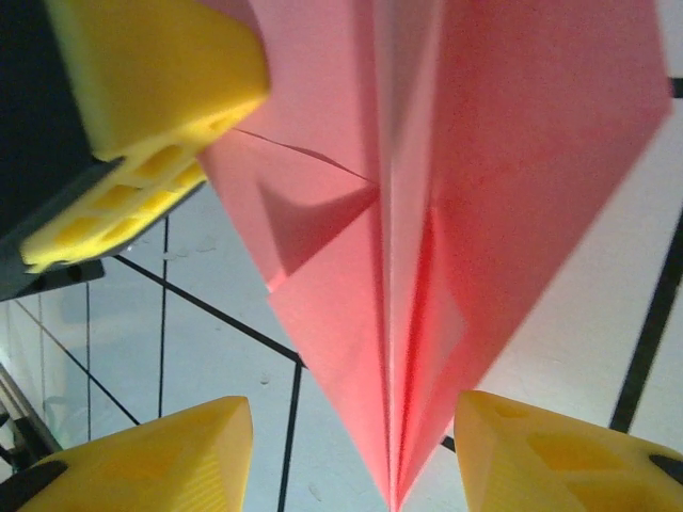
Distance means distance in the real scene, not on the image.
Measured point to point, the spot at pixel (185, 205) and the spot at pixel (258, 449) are 11.6 cm apart.
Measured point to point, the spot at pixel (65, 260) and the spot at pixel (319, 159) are 6.0 cm apart.
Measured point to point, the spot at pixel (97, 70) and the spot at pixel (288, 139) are 4.1 cm apart.
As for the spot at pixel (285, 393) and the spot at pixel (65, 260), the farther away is the spot at pixel (285, 393).
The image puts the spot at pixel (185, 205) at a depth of 19.9 cm.
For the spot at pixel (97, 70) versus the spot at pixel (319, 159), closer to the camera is the spot at pixel (97, 70).
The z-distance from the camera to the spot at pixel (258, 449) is 18.3 cm.
